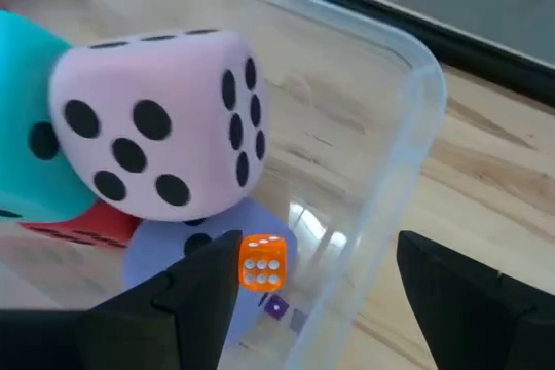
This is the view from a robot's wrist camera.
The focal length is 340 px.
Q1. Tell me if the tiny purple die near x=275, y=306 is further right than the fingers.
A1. No.

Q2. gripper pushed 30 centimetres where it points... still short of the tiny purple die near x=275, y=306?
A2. No.

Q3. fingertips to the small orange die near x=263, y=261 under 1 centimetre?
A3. No.

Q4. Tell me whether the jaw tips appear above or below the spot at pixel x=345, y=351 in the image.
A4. Above.

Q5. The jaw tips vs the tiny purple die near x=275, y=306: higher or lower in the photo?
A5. Higher.

